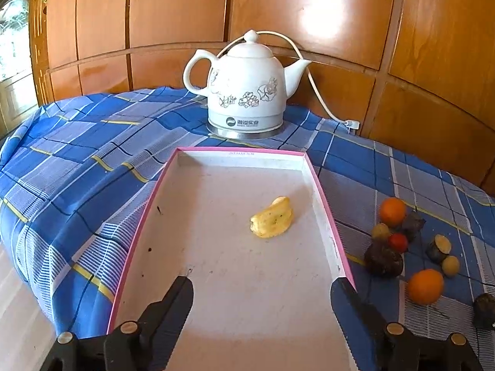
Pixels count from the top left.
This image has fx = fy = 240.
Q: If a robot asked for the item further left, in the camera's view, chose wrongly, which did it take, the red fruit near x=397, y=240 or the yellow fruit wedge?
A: the red fruit
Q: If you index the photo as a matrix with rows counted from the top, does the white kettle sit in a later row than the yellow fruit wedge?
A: no
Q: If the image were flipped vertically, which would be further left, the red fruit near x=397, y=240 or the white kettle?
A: the white kettle
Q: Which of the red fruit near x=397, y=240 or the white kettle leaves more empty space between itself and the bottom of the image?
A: the white kettle
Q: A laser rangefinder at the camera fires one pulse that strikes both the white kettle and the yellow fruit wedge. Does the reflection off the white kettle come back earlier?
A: no
